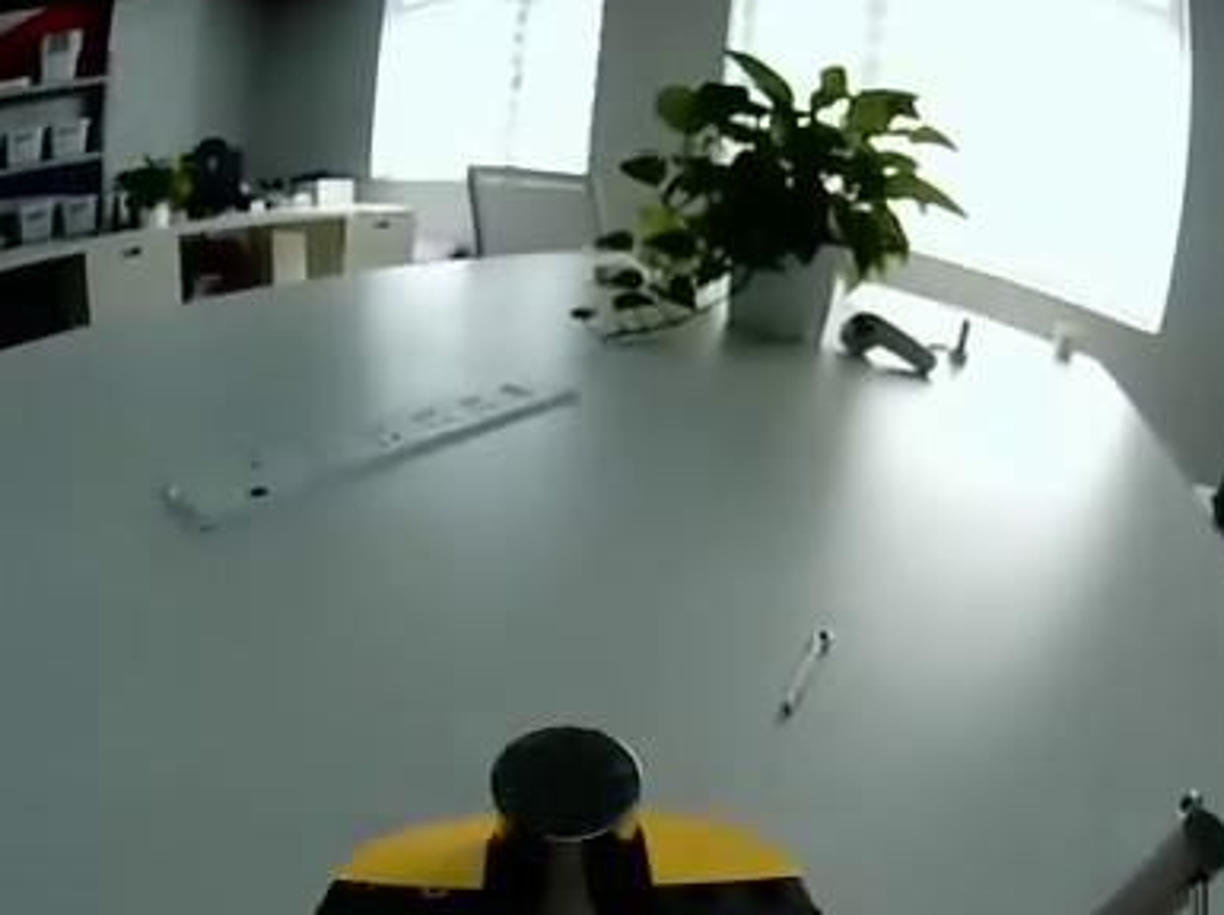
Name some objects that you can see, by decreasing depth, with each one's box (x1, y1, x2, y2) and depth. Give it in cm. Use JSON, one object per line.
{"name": "white storage bin", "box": [60, 197, 99, 238], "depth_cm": 338.3}
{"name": "white storage bin", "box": [19, 200, 54, 245], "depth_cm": 316.4}
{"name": "white storage bin", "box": [51, 118, 92, 159], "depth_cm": 310.5}
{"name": "green potted plant", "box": [114, 156, 191, 229], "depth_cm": 232.1}
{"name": "mesh office chair", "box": [467, 165, 604, 257], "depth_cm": 150.8}
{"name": "green potted plant", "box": [598, 51, 963, 343], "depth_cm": 67.4}
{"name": "white power strip", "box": [165, 384, 575, 531], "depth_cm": 31.6}

